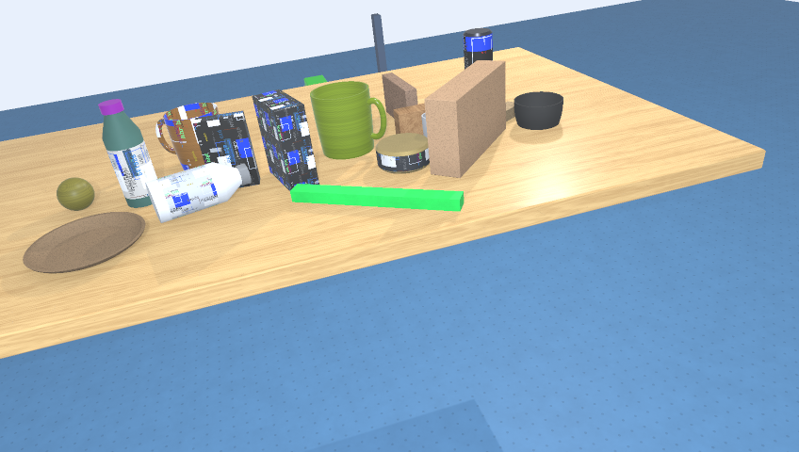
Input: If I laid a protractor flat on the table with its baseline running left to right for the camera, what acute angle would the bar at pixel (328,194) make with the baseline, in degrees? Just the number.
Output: 17
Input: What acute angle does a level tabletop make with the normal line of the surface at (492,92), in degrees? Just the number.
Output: 0
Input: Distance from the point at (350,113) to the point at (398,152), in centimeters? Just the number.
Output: 11.0
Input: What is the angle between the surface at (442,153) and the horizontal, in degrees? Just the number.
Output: 90
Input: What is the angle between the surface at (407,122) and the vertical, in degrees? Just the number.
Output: 0
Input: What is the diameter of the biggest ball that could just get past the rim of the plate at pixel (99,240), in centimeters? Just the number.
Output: 14.0
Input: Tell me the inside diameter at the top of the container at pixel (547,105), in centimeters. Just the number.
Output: 7.8
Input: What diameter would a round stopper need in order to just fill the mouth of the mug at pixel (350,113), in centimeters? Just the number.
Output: 9.0
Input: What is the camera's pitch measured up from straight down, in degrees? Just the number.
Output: 60
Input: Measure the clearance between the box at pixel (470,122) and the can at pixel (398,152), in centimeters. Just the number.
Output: 1.5
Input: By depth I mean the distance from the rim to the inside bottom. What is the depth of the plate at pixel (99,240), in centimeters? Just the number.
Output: 1.2
